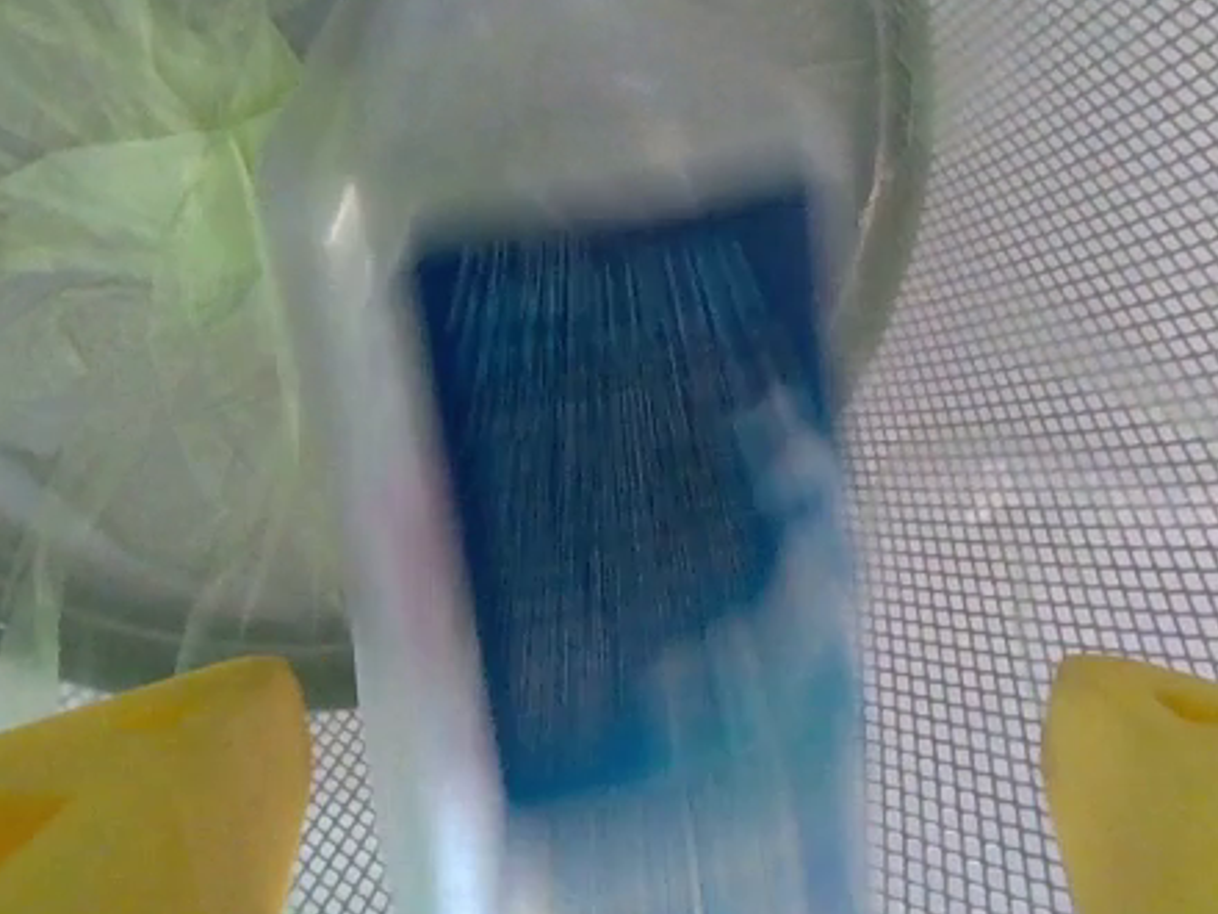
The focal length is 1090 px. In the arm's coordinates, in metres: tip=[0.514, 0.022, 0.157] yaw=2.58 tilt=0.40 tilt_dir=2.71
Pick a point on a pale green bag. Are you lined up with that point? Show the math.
Pale green bag: at (17, 142)
Spot straight below the gripper: (400, 243)
Gap right in the image ≈ -0.060 m
Gap up in the image ≈ 0.026 m
Image right, in the arm's axes = (cos(yaw), sin(yaw)) = (cos(2.58), sin(2.58)) = (-0.846, 0.533)
Image up, in the arm's axes = (-sin(yaw), cos(yaw)) = (-0.533, -0.846)
Move = gap right * image right + gap up * image up = -0.060 * (-0.846, 0.533) + 0.026 * (-0.533, -0.846) = (0.037, -0.054) m
New position = tip + move = (0.514, 0.022) + (0.037, -0.054) = (0.551, -0.032) m
Length of the move = sqrt(0.037^2 + (-0.054)^2) = 0.065 m
Lined up (within 0.02 m)? 0.065 >= 0.02, so no
